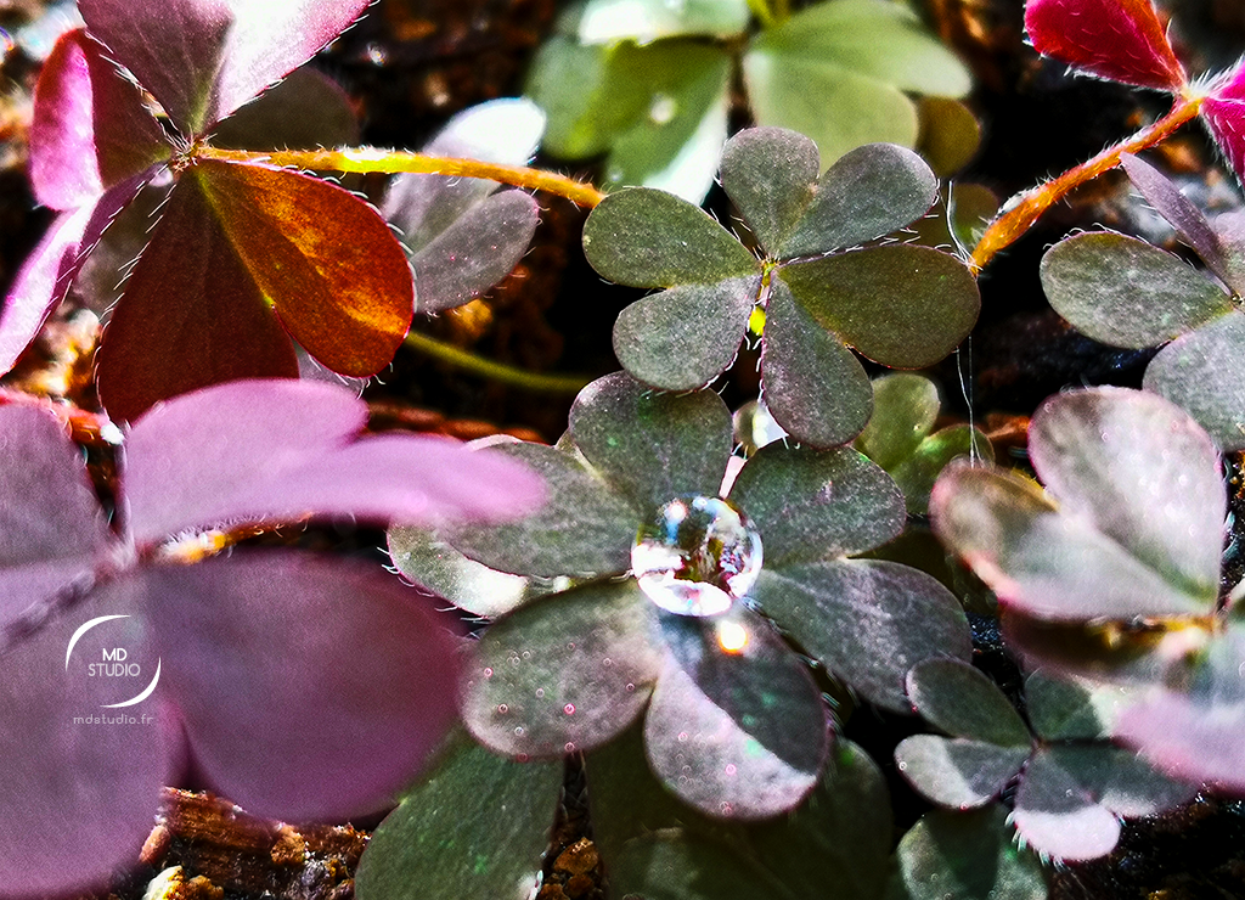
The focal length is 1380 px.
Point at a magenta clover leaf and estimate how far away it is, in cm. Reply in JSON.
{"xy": [654, 651], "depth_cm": 3.3}
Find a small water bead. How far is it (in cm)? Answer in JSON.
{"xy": [696, 557], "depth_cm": 3.4}
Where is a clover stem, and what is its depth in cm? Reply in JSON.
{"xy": [413, 164], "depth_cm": 3.9}
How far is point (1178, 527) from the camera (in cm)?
3.2
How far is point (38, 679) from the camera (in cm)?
3.0
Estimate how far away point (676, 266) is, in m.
0.037
